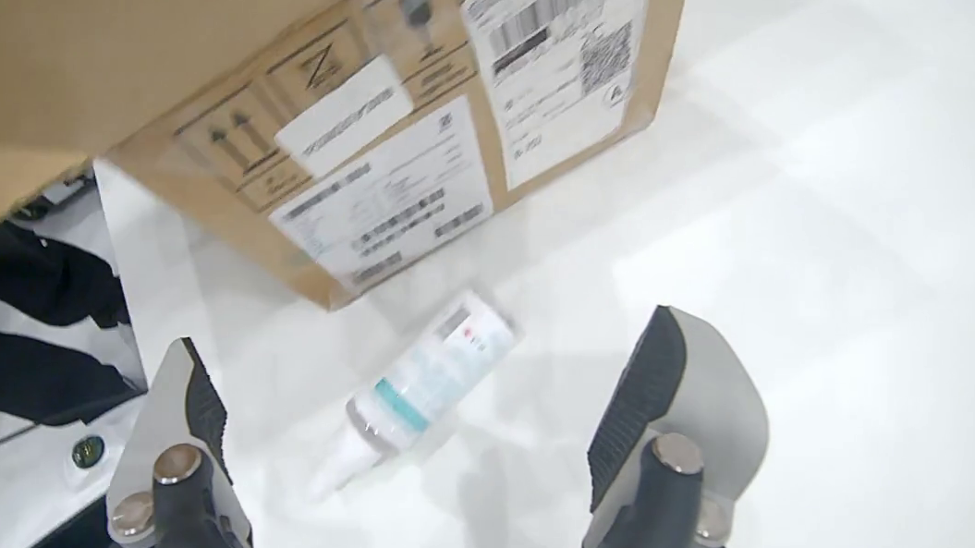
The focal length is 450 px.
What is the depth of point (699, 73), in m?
0.265
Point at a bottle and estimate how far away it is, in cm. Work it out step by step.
Pixel: (428, 374)
Endpoints: (311, 490), (498, 310)
Span in pixels = √((498 - 311)² + (490 - 310)²) = 260 px
True span ≈ 14.3 cm
Distance = focal length · true span / span in pixels = 450 · 14.3 / 260 = 24.8 cm
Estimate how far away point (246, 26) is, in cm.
11.9
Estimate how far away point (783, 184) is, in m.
0.229
